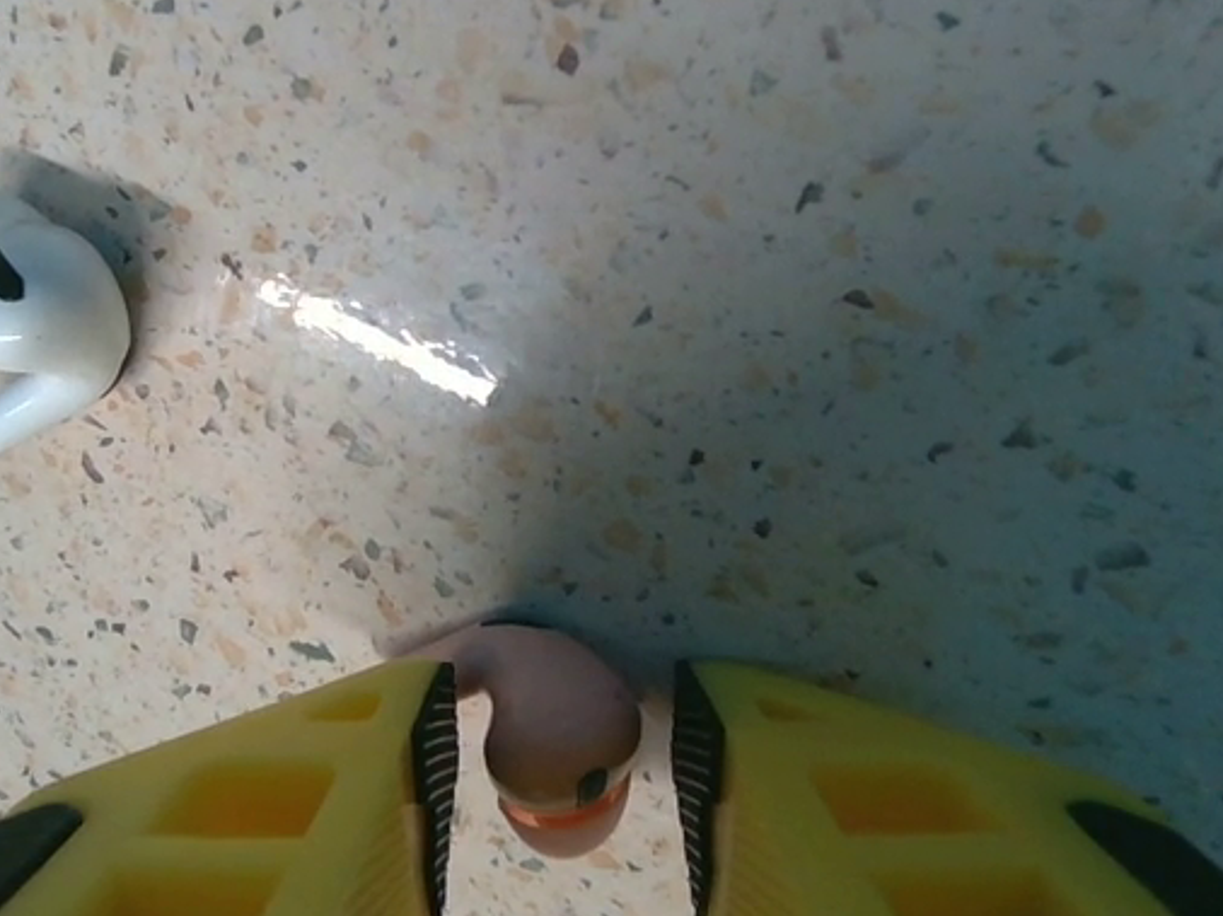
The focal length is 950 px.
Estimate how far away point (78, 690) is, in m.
0.126
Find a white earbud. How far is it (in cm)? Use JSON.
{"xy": [39, 310], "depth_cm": 8.9}
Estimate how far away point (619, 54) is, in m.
0.074
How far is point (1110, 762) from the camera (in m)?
0.079
